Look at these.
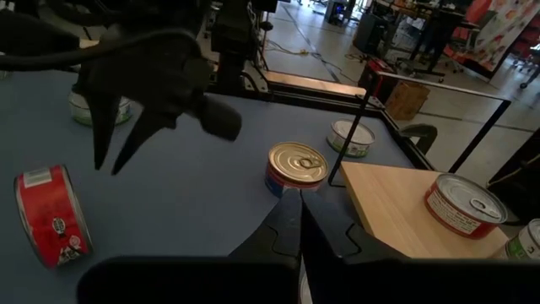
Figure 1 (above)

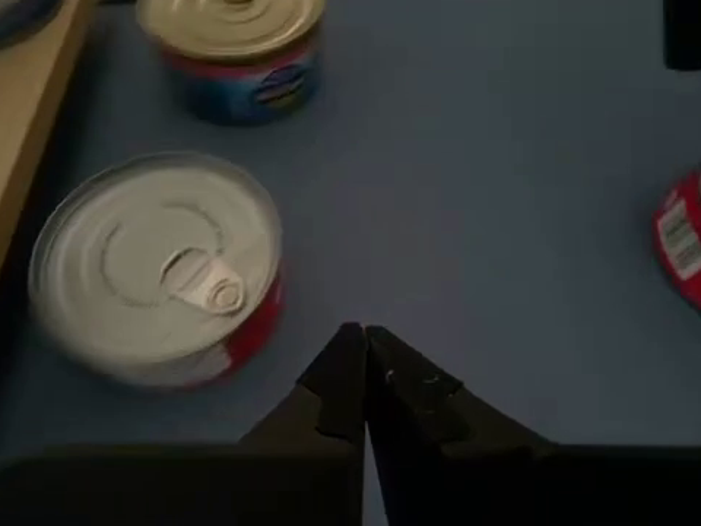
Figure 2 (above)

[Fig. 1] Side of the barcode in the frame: left.
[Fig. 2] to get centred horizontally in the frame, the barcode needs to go left.
